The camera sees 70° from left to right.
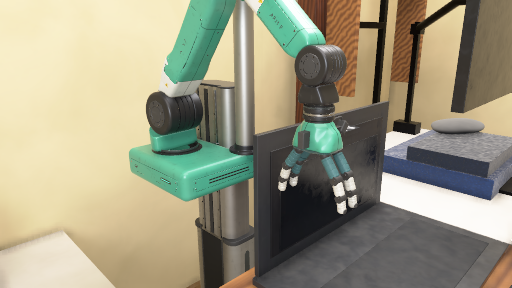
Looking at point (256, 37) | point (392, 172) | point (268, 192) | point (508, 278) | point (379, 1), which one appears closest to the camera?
point (268, 192)

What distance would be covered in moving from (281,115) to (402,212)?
1059 mm

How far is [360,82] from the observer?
2684 mm

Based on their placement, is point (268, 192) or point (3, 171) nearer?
point (268, 192)

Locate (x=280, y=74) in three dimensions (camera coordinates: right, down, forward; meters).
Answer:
(0.138, -0.392, 2.071)

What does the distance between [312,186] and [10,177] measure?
3.335 feet

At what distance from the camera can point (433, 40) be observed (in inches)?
106.17

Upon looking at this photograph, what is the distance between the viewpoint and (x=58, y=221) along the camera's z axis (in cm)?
138.1

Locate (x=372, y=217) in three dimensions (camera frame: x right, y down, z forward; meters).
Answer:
(0.378, 0.239, 1.193)

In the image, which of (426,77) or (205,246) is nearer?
(205,246)

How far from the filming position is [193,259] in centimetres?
189.1

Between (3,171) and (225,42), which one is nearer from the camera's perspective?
(3,171)

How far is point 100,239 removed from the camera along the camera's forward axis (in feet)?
4.963

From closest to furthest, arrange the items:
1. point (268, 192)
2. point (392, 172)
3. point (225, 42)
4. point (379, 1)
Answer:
1. point (268, 192)
2. point (392, 172)
3. point (225, 42)
4. point (379, 1)

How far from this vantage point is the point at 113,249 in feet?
5.128

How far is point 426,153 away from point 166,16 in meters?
1.196

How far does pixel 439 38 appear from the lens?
2665 millimetres

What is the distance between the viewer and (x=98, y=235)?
4.932 feet

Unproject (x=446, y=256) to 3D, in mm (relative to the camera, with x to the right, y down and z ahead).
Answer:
(506, 299, 975)

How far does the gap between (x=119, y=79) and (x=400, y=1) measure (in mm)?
1887

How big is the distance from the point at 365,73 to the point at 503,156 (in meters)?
1.391

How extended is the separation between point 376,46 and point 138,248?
2159 mm

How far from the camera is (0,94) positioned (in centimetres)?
117.6
